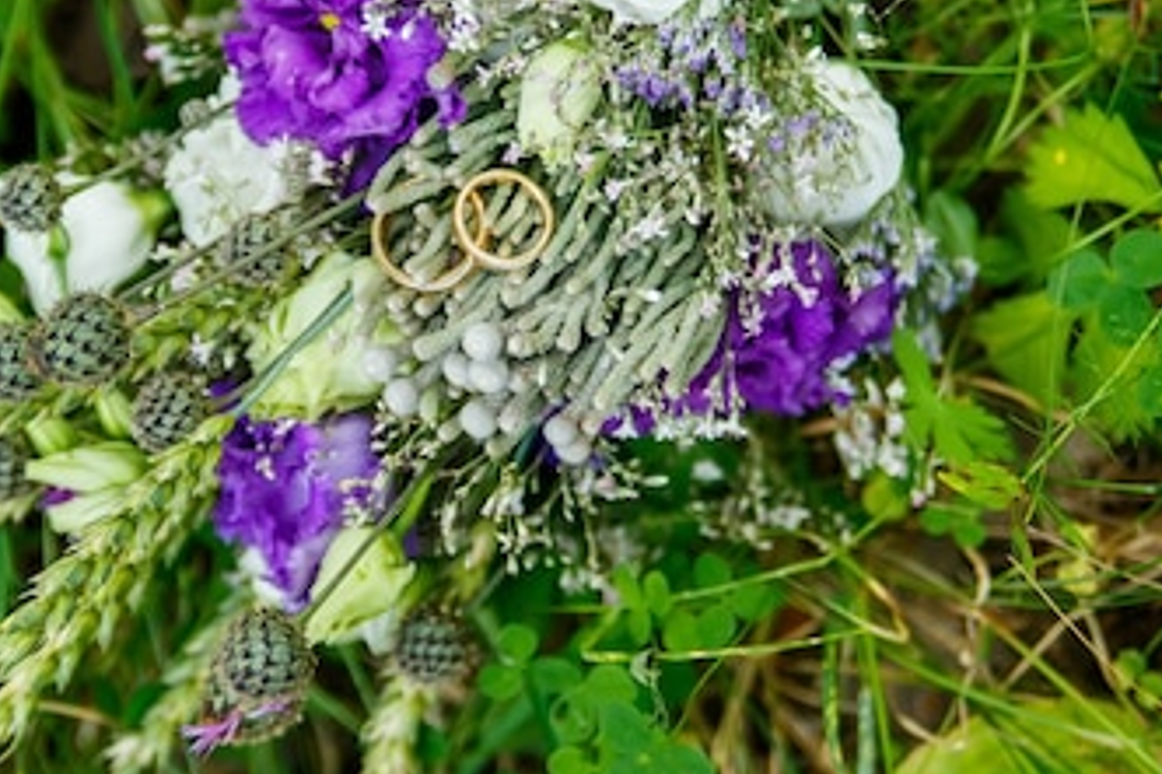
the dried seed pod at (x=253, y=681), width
20 mm
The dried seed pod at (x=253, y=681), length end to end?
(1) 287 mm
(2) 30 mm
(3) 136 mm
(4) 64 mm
(2)
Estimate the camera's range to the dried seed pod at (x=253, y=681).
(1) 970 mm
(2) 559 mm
(2)
